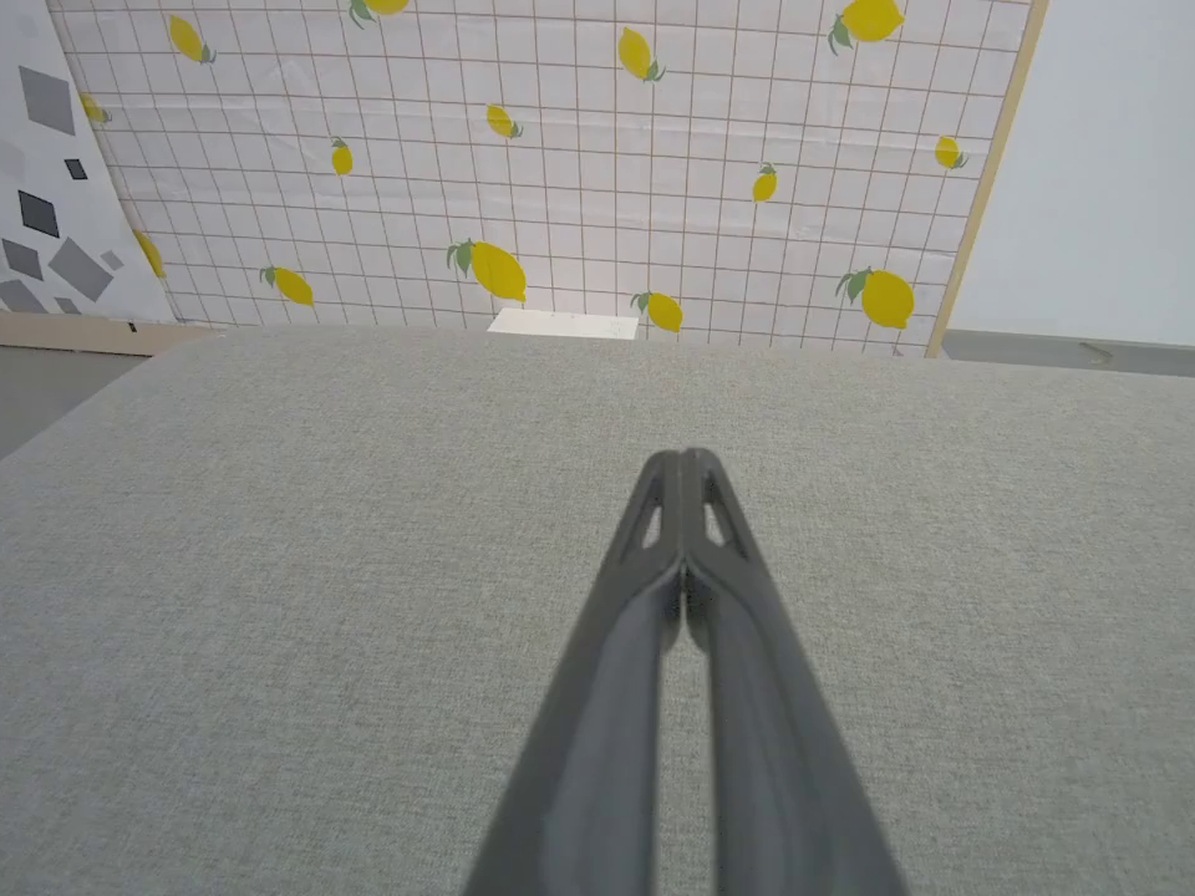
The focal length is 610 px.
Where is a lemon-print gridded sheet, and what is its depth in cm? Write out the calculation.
Location: (545, 166)
Edge pixels: (113, 177), (979, 177)
Size in pixels = 979 − 113 = 866 px
True size ≈ 127.5 cm
Depth = focal length × true size / size in pixels = 610 × 127.5 / 866 = 89.8 cm
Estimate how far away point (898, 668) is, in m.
0.23
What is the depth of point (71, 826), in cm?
17.4
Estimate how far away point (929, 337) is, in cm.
95.3
